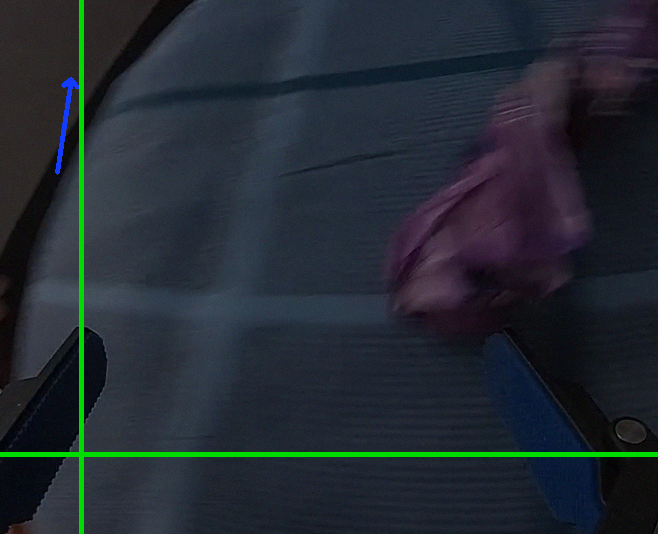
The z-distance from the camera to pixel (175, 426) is 127 millimeters.
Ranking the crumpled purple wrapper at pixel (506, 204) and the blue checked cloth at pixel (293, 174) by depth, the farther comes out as the blue checked cloth.
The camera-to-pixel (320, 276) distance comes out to 142 millimeters.
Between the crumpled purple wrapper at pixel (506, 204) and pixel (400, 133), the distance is 67 millimeters.
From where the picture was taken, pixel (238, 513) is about 111 millimeters away.
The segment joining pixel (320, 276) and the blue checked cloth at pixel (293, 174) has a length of 43 millimeters.
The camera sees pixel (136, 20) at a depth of 1434 millimeters.
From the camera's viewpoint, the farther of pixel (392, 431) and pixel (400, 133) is pixel (400, 133).
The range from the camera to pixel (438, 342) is 124 millimeters.
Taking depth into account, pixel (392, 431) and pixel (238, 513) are 46 millimeters apart.
